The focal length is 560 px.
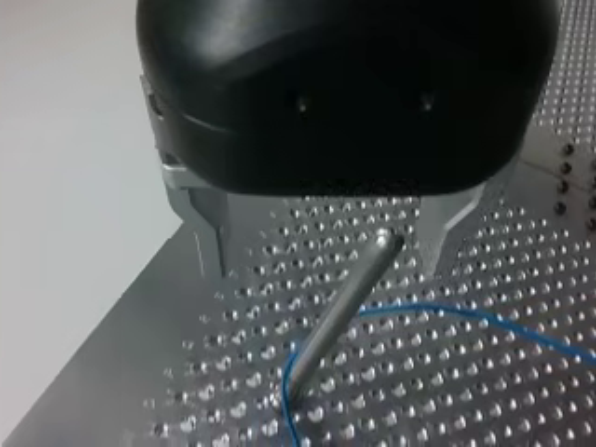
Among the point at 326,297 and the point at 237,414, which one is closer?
the point at 237,414

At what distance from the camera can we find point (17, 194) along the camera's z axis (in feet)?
1.185

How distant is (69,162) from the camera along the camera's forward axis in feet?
1.277

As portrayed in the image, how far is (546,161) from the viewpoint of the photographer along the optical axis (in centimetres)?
53.3

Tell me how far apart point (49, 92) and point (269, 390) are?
0.916 ft

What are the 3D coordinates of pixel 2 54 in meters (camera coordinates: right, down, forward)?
(-0.228, -0.130, 0.438)

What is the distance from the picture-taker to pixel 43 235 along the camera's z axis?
0.347 metres

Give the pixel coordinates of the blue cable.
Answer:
(490, 319)

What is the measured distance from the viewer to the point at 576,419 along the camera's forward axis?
36.5cm

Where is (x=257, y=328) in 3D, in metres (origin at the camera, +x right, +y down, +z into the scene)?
(-0.025, 0.064, 0.344)

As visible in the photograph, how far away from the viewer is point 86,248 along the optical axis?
350mm

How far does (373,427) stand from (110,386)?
0.149 meters

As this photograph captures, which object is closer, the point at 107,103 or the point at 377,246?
the point at 377,246

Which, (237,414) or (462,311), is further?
(462,311)

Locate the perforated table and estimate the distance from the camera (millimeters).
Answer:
(190,371), 315 millimeters

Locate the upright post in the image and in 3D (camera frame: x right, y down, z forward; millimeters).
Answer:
[343,302], at (19, 33, 233)

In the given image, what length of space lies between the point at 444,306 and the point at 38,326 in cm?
25.9

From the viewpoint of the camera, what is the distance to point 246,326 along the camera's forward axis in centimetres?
34.2

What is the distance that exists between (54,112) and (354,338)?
0.270 meters

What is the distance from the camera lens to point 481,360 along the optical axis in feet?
1.226
